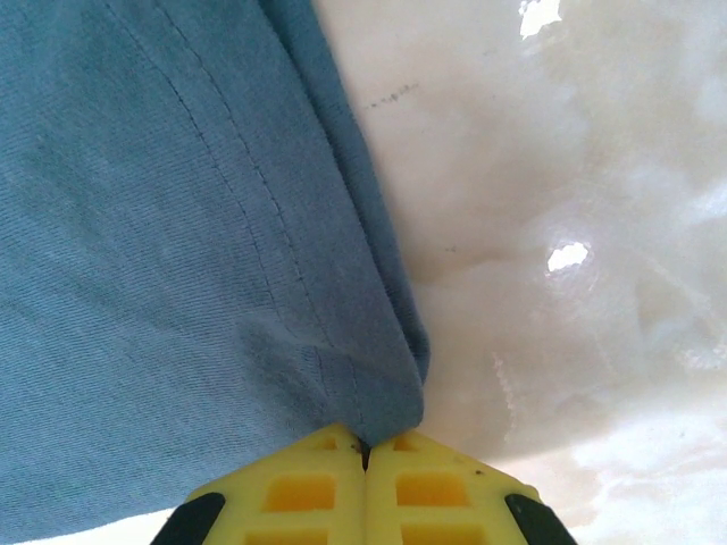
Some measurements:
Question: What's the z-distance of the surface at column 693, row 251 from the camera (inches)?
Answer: 2.8 in.

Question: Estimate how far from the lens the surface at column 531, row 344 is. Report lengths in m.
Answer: 0.080 m.

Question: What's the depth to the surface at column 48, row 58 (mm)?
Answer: 68 mm.

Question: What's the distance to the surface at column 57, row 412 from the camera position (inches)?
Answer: 3.7 in.

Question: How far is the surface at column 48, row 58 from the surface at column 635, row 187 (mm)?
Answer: 92 mm.

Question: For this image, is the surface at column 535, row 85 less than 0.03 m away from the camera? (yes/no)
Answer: No.

